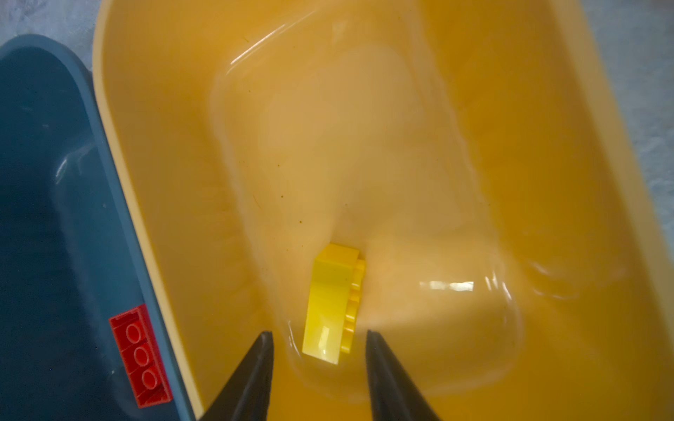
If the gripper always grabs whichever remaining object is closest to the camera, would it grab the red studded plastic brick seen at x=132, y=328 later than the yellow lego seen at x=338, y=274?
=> yes
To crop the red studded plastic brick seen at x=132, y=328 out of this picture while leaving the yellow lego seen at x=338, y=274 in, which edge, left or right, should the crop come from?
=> left
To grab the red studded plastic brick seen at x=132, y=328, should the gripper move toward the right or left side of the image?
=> left
